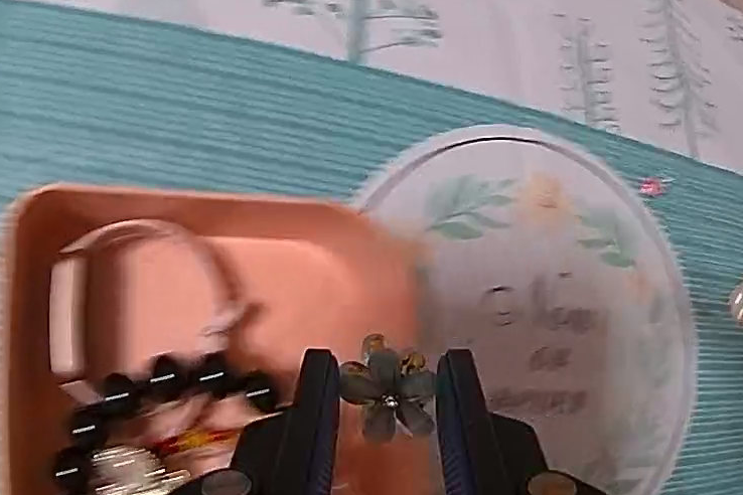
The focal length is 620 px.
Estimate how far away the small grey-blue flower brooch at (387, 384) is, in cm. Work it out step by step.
Physical span ≈ 2.1 cm
Edge pixels: (387, 346), (387, 441)
Span in the image = 441 - 346 = 95 px
Distance = focal length · physical span / span in the image = 620 · 2.1 / 95 = 13.7 cm
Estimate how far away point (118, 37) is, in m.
0.231
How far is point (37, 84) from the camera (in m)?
0.214
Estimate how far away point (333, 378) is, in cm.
11.2
